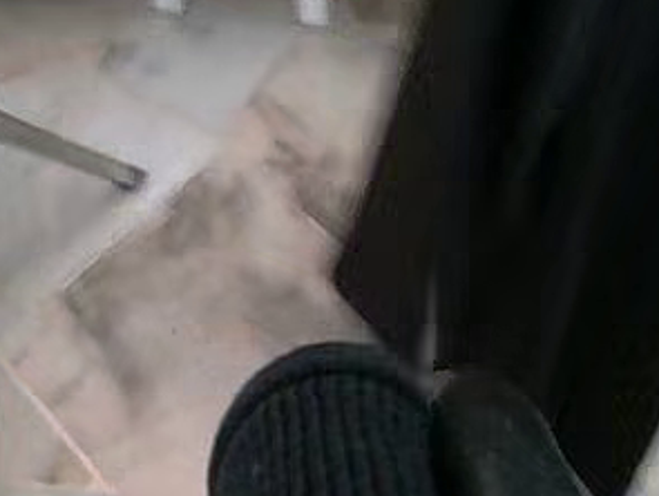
What depth would a depth sensor at the camera report for pixel (280, 52)? Give it in meters. Round it. -> 1.13
What depth would a depth sensor at the camera report for pixel (146, 126)? Give it in meters. Round it. -> 1.06
What depth would a depth sensor at the camera report for pixel (48, 407)? Give it in meters. Round it. -> 0.81
What depth would a depth sensor at the camera report for pixel (68, 468)? Give it in meters. Round it. -> 0.77
What depth would a depth sensor at the camera report for pixel (260, 231)? Give it in meters. Round it. -> 0.95
What depth would a depth sensor at the camera report for pixel (54, 474)? Give it in meters. Round it. -> 0.77
i need the depth for pixel (226, 77)
Give it in meters. Round it. -> 1.11
